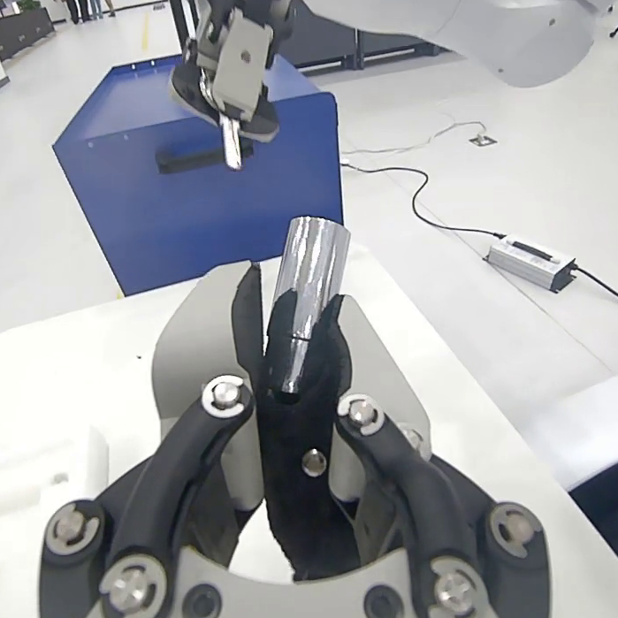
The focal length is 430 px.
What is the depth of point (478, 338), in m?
1.320
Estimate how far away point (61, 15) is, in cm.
604.8
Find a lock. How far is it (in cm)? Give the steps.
Position in the image: (307, 278)
Edges: (283, 391), (323, 218)
Apparent span = √((323 - 283)² + (391 - 218)²) = 178 px
Physical span ≈ 5.2 cm
Depth = focal length × physical span / apparent span = 430 × 5.2 / 178 = 12.6 cm
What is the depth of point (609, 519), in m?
0.622
